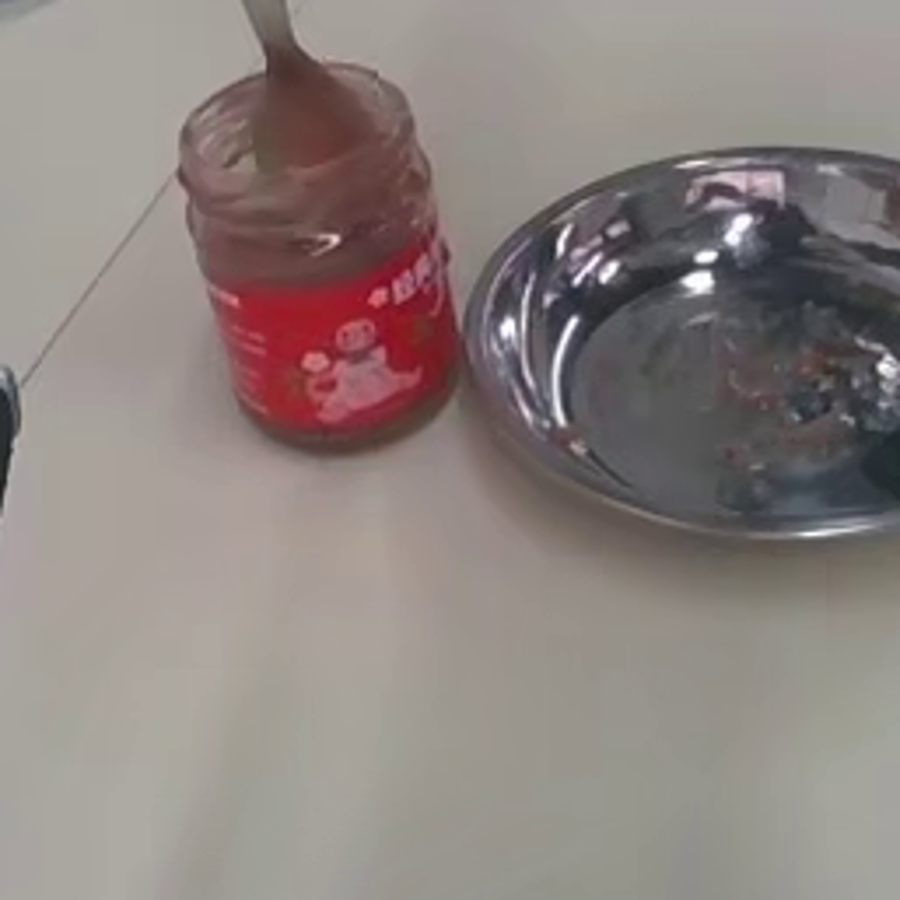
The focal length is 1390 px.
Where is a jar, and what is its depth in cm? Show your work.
Location: (320, 253)
Endpoints: (207, 284), (440, 235)
Apparent span = √((440 - 207)² + (284 - 235)²) = 238 px
Actual span ≈ 5.7 cm
Depth = focal length · actual span / apparent span = 1390 · 5.7 / 238 = 33.3 cm
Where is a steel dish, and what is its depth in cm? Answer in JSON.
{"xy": [786, 334], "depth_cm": 34.7}
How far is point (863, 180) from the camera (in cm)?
36.3
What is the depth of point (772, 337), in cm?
34.7
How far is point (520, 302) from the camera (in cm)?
35.8
